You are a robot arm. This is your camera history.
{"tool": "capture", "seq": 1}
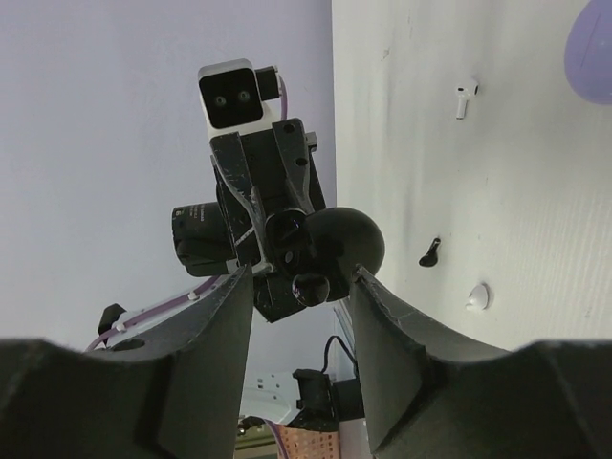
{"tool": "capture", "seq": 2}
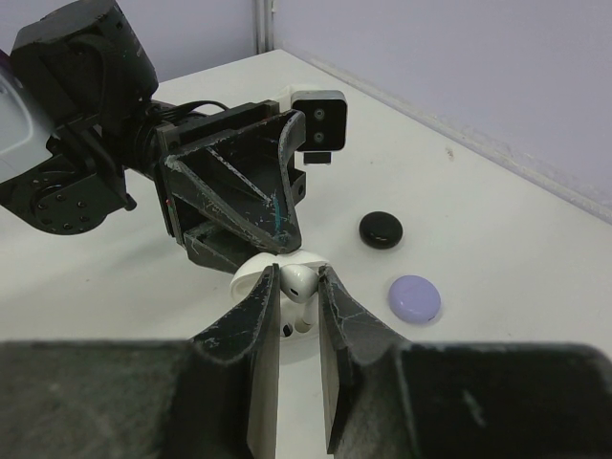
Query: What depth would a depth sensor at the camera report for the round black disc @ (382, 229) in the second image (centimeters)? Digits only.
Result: 41.2
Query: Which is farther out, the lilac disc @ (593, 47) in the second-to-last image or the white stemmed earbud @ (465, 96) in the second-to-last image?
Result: white stemmed earbud
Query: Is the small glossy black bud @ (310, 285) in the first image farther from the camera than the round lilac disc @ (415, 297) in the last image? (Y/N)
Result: N
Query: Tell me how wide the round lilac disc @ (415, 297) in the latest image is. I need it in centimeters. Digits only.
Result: 5.0
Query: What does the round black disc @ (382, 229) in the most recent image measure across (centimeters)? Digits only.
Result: 4.8
